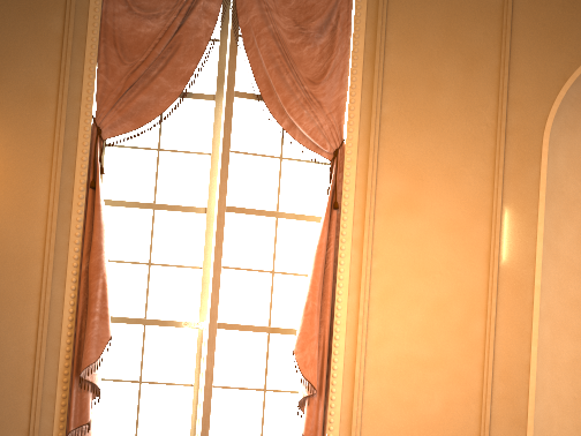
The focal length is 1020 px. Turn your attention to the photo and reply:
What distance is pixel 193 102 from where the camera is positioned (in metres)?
5.68

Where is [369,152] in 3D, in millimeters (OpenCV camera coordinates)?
(411, -334, 5357)

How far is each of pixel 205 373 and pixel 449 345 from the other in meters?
1.27

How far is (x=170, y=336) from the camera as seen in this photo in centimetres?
545

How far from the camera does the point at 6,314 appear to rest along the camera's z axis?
5091mm

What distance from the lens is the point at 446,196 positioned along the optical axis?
524 cm

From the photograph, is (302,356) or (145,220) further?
(145,220)

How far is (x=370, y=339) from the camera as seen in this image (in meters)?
5.19

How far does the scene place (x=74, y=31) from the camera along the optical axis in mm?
5416

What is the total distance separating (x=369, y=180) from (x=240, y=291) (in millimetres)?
896

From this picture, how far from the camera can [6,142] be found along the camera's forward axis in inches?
206

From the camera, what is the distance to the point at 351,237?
531 cm

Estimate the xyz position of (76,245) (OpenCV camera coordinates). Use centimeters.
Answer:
(-108, 14, 524)

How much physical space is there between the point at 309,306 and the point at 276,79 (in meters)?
1.21

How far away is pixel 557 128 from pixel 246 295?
1818 mm

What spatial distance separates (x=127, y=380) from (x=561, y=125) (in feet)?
8.55

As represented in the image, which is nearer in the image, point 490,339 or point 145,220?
point 490,339

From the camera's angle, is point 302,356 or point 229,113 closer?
point 302,356

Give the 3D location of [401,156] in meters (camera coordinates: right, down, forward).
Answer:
(0.58, -0.32, 5.34)

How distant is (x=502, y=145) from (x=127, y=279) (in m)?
2.08

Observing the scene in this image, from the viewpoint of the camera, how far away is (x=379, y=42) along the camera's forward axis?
215 inches
